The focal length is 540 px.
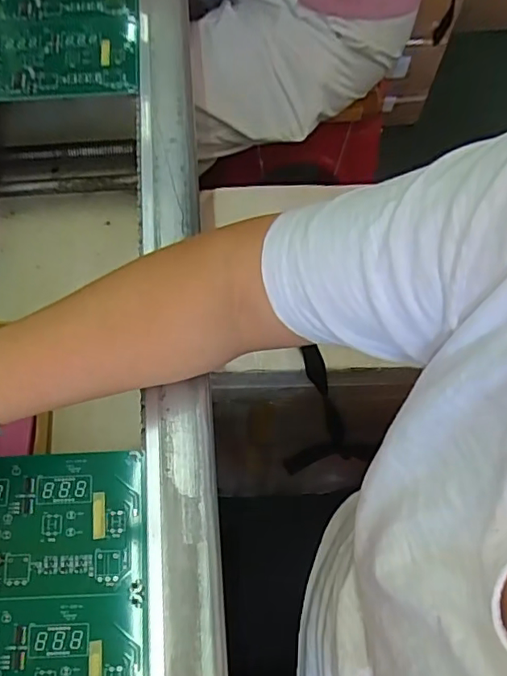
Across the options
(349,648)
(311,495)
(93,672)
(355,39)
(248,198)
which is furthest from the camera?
(311,495)

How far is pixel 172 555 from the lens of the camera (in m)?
0.327

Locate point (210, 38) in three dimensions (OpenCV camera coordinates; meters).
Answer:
(-0.075, -0.427, 0.951)

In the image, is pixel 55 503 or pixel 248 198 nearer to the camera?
pixel 55 503

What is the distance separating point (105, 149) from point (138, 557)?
49.4 centimetres

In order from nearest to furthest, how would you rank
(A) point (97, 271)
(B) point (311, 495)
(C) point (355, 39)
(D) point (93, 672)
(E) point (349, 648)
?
(D) point (93, 672), (E) point (349, 648), (A) point (97, 271), (C) point (355, 39), (B) point (311, 495)

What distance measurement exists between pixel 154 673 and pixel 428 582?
17.2cm

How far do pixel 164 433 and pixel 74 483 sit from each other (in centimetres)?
7.3

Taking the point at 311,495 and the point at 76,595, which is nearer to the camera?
the point at 76,595

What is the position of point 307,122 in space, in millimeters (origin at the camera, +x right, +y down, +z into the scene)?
(74, -312, 964)

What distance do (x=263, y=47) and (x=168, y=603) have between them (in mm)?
878

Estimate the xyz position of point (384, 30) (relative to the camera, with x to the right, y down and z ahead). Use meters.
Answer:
(0.181, -0.424, 0.959)

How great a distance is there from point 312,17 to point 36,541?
869 mm

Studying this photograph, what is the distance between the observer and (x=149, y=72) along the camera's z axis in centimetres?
58.8

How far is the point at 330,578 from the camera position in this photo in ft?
1.408

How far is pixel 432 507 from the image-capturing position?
29.8 centimetres

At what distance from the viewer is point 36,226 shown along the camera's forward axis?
2.102ft

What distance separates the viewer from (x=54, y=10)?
69.3 cm

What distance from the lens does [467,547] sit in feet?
0.905

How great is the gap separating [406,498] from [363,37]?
82.7 cm

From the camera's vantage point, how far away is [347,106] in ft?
3.220

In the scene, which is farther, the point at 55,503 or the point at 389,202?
the point at 55,503

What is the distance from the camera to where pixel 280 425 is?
0.795m
